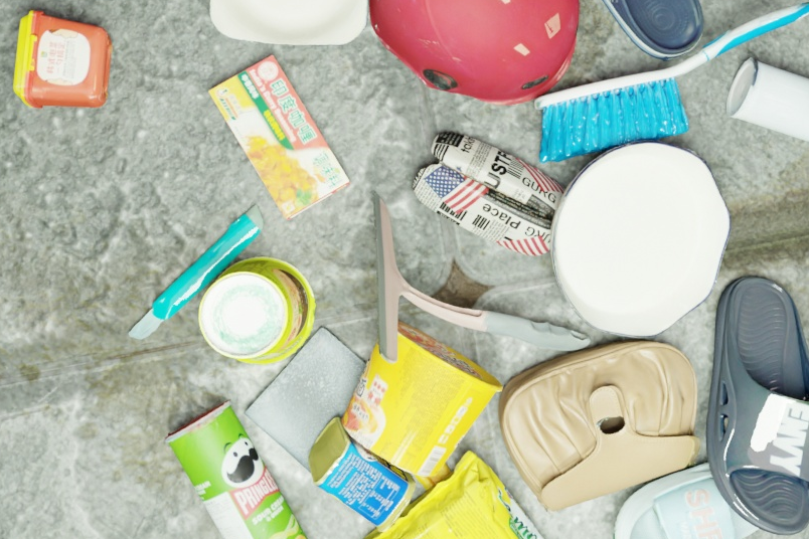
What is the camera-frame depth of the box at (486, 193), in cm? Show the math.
Edges: (416, 174), (550, 241)
Actual span parallel to the image plane ≈ 15.9 cm
Span in pixels = √((550 - 416)² + (241 - 174)²) = 150 px
Focal length ≈ 920 px
Depth = focal length · actual span / span in pixels = 920 · 15.9 / 150 = 97.5 cm
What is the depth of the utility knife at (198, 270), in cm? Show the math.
Edges: (135, 339), (261, 213)
Actual span parallel to the image plane ≈ 18.4 cm
Span in pixels = √((261 - 135)² + (339 - 213)²) = 178 px
Depth = focal length · actual span / span in pixels = 920 · 18.4 / 178 = 95.1 cm
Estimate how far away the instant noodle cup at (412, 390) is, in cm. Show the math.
Edges: (451, 348), (378, 457)
Actual span parallel to the image plane ≈ 12.9 cm
Span in pixels = √((451 - 378)² + (457 - 348)²) = 131 px
Depth = focal length · actual span / span in pixels = 920 · 12.9 / 131 = 90.6 cm
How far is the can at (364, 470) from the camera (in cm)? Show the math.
Edges: (315, 440), (401, 513)
Actual span parallel to the image plane ≈ 11.0 cm
Span in pixels = √((401 - 315)² + (513 - 440)²) = 113 px
Depth = focal length · actual span / span in pixels = 920 · 11.0 / 113 = 89.6 cm
